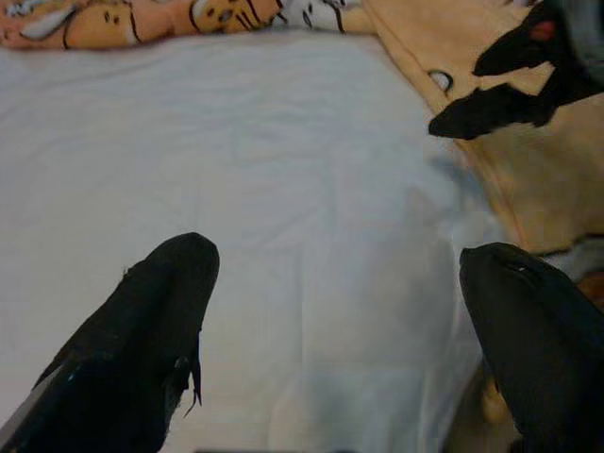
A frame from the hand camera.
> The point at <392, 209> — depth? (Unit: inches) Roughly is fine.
roughly 13 inches
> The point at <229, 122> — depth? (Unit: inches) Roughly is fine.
roughly 17 inches
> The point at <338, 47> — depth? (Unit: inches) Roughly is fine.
roughly 19 inches
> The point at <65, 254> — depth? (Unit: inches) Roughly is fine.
roughly 14 inches
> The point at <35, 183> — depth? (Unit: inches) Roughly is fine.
roughly 17 inches
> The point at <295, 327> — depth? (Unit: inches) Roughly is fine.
roughly 11 inches
